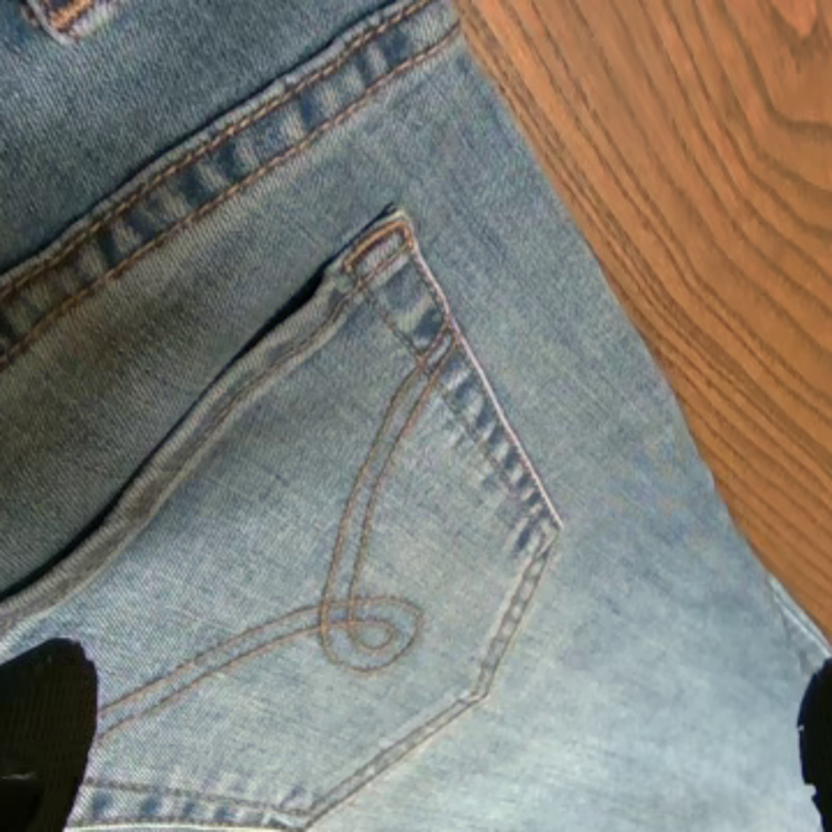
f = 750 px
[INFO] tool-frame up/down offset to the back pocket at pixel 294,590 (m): down by 0.05
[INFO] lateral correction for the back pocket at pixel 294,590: left
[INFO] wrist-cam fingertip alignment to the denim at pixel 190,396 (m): left by 0.05; up by 0.01
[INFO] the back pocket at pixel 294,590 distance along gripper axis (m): 0.08
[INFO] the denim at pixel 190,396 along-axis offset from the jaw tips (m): 0.07
